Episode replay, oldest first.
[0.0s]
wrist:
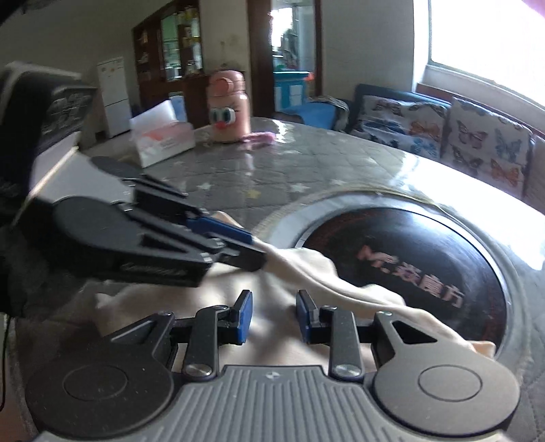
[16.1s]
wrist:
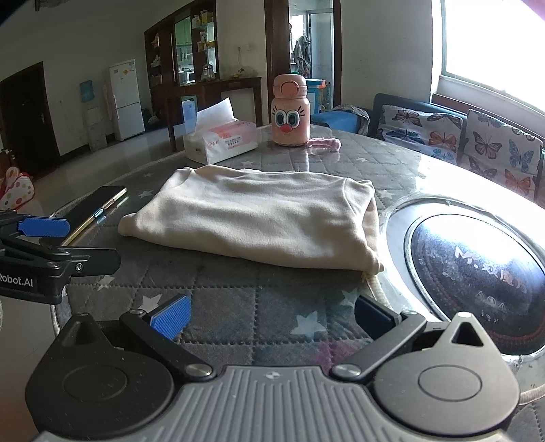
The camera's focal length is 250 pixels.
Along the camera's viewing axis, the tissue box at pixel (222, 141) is 43.0 cm out.
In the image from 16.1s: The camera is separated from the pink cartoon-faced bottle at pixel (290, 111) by 46.0 cm.
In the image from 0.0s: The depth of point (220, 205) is 30.8 cm.
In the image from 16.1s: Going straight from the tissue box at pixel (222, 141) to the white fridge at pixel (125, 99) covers 445.5 cm.
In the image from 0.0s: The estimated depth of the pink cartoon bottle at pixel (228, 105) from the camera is 45.1 cm.
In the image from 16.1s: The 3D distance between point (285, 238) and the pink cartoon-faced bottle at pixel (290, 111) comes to 34.0 cm.
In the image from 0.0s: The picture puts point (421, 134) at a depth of 133.5 cm.
